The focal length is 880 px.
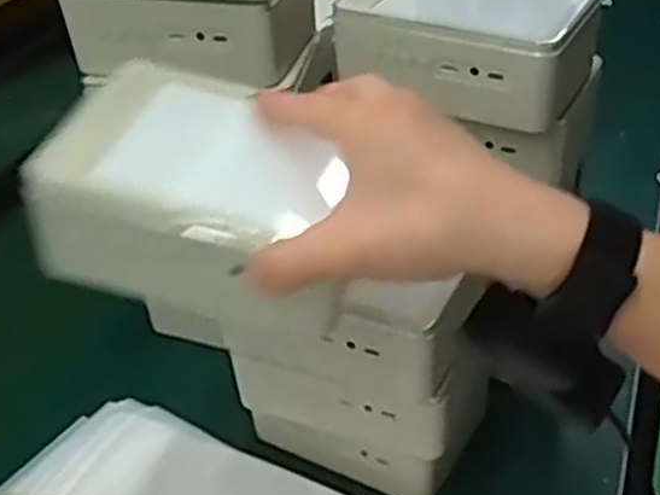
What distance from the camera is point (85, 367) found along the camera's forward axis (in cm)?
66.3

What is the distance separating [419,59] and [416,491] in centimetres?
27.0

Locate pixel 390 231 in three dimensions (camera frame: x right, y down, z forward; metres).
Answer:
(0.024, -0.006, 0.339)

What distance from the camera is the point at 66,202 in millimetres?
372

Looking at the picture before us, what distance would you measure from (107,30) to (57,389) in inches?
10.29

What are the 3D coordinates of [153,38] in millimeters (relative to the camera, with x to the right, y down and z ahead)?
(-107, -130, 552)

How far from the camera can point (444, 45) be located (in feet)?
1.607

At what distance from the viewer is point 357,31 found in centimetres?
51.2

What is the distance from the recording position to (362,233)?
343mm

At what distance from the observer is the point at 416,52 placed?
500mm

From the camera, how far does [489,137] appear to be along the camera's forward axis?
0.524 meters

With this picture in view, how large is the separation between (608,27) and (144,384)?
34.01 inches

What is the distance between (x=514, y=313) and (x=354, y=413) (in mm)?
199

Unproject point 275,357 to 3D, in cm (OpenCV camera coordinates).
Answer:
(-3.0, 6.5, 52.2)

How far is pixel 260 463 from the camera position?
57.6 cm

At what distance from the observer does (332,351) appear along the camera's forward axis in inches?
19.40

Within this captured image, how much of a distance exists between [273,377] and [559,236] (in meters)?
0.262
